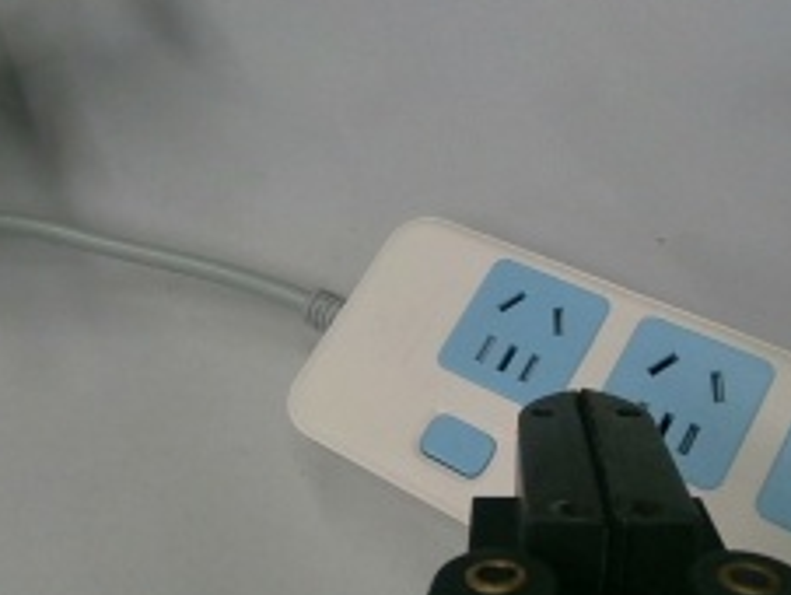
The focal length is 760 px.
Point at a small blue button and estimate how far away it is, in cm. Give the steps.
Pixel: (456, 442)
Endpoints: (429, 431), (488, 461)
Span in pixels = √((488 − 429)² + (461 − 431)²) = 66 px
Physical span ≈ 1.7 cm
Distance = focal length × physical span / span in pixels = 760 × 1.7 / 66 = 19.6 cm
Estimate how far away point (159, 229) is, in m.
0.274
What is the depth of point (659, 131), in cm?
24.1
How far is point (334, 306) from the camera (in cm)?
21.7
